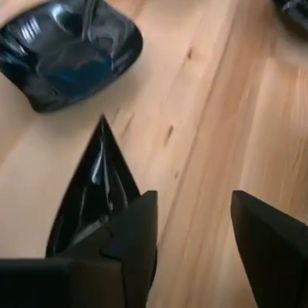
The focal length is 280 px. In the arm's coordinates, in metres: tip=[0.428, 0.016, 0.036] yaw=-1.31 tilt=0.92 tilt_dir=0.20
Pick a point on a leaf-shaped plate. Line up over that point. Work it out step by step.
Leaf-shaped plate: pixel (97, 193)
Going straight down, the gripper lands at: (183, 238)
Error right in the image ≈ -0.047 m
Error up in the image ≈ 0.019 m
Image right, in the arm's axes = (cos(yaw), sin(yaw)) = (cos(-1.31), sin(-1.31)) = (0.258, -0.966)
Image up, in the arm's axes = (-sin(yaw), cos(yaw)) = (0.966, 0.258)
Move = error right × image right + error up × image up = -0.047 × (0.258, -0.966) + 0.019 × (0.966, 0.258) = (0.006, 0.050) m
New position = tip + move = (0.428, 0.016) + (0.006, 0.050) = (0.434, 0.066) m
Length of the move = √(0.006² + 0.050²) = 0.050 m
Lined up already (within 0.02 m)? 0.050 ≥ 0.02, so no
